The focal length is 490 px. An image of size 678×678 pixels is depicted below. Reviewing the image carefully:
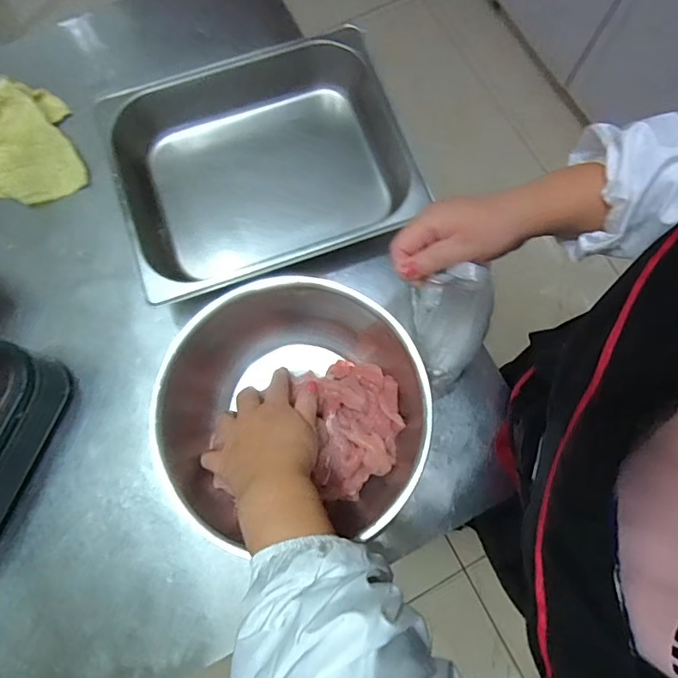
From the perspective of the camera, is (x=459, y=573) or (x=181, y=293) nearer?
(x=181, y=293)

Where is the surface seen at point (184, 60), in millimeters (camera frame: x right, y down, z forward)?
(-202, -367, 632)

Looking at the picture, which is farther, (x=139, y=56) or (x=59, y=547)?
(x=139, y=56)

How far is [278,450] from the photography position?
407 mm

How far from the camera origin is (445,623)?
1193 mm

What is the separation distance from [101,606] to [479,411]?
1.429 feet

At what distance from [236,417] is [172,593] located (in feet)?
0.633

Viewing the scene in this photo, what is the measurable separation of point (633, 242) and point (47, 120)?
0.654 metres

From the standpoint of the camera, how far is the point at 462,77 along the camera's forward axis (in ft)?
5.046

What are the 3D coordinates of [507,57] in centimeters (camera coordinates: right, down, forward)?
(54.2, -90.7, 151.5)

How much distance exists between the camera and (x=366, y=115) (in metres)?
0.593

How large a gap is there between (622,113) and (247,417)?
1560 millimetres

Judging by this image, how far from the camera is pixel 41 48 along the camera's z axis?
2.232 ft

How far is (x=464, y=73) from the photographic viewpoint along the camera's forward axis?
5.041 ft

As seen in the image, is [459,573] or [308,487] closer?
[308,487]

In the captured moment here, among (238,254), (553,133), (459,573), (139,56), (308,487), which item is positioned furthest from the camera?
(553,133)

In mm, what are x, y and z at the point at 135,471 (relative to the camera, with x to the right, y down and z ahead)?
(-216, 140, 529)

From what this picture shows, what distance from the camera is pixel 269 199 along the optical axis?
595mm

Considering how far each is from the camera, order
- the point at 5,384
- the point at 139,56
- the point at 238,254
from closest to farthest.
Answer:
the point at 5,384, the point at 238,254, the point at 139,56

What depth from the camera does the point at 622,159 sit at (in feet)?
1.105

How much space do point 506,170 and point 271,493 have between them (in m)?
1.555

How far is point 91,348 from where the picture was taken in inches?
21.79

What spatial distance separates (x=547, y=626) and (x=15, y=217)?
67.3cm
